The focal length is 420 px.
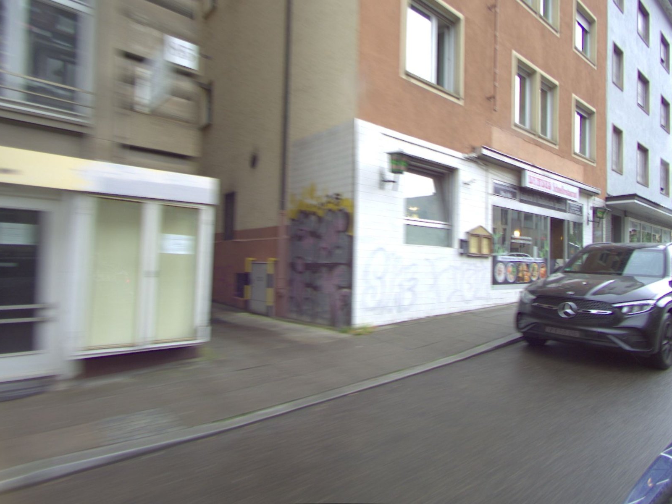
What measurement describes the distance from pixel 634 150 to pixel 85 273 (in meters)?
20.2

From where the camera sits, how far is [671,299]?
17.4ft

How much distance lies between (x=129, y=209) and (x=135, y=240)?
362 mm

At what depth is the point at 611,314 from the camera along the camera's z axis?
5425 mm

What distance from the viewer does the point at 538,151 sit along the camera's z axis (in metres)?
11.5

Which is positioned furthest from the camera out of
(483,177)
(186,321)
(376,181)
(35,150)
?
(483,177)

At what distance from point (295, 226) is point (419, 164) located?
2.94 meters

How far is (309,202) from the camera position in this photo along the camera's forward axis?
8.18 m

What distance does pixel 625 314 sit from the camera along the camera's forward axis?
5221mm

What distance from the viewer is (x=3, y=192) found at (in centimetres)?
429

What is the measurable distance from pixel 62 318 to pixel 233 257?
6070mm

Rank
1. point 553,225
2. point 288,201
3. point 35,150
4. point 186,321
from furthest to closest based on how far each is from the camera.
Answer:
point 553,225, point 288,201, point 186,321, point 35,150

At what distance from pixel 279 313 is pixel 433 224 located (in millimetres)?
3731

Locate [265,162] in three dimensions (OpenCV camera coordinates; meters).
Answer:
(-1.63, -1.97, 9.57)

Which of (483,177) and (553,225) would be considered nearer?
(483,177)

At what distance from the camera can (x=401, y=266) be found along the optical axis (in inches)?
312

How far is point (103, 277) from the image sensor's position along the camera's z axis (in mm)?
4632

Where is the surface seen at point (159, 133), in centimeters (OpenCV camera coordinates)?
(-212, -137, 501)

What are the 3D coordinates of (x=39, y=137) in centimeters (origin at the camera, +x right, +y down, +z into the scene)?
(-305, -114, 430)

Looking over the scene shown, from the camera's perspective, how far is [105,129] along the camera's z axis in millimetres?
4607

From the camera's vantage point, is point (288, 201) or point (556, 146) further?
point (556, 146)

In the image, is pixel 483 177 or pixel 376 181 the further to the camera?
pixel 483 177

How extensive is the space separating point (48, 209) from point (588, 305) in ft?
21.6
